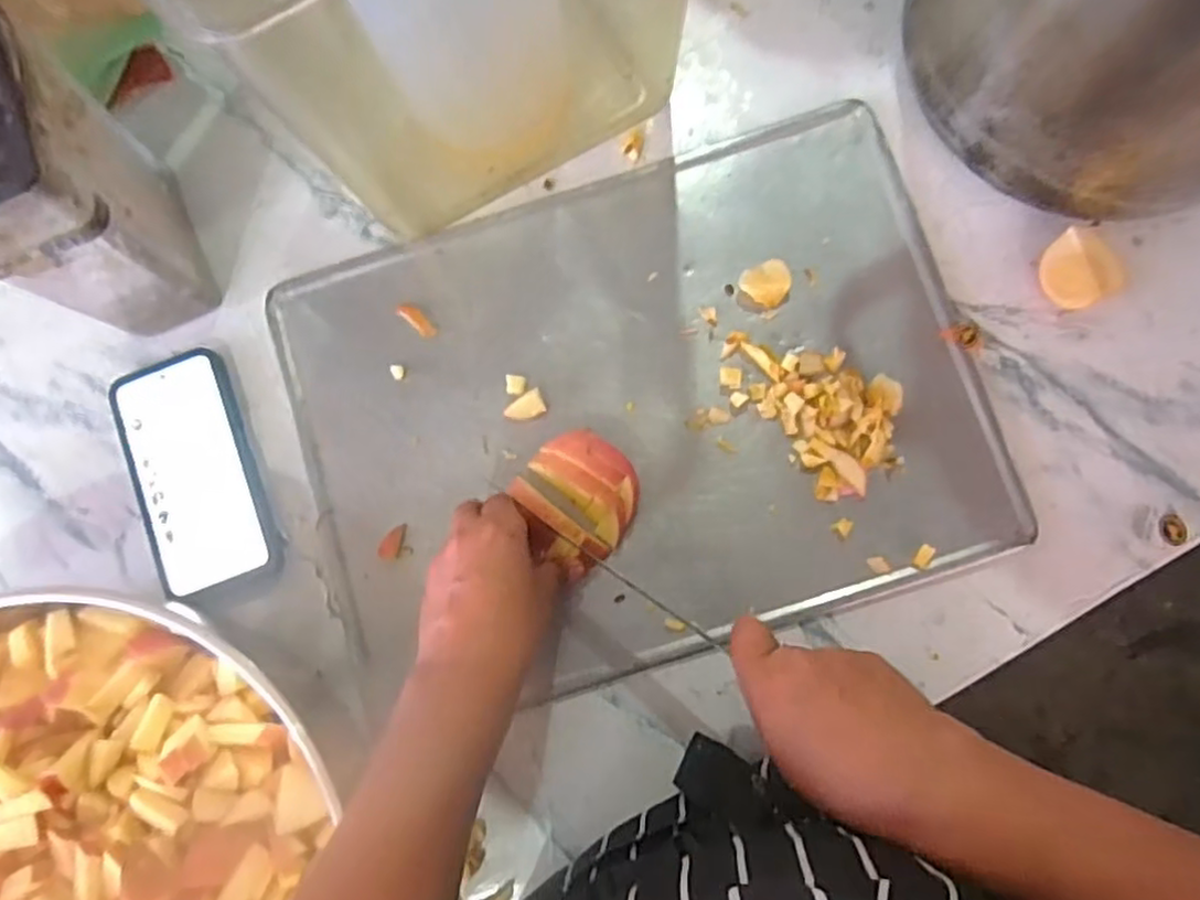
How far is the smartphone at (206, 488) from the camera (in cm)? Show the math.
Edges: (155, 363), (223, 591)
Physical size across the line of sight ≈ 16.4 cm
Size in the image = √((223 − 155)² + (591 − 363)²) = 238 px
Focal length ≈ 740 px
Depth = focal length × physical size ÷ size in the image = 740 × 16.4 ÷ 238 = 51.0 cm
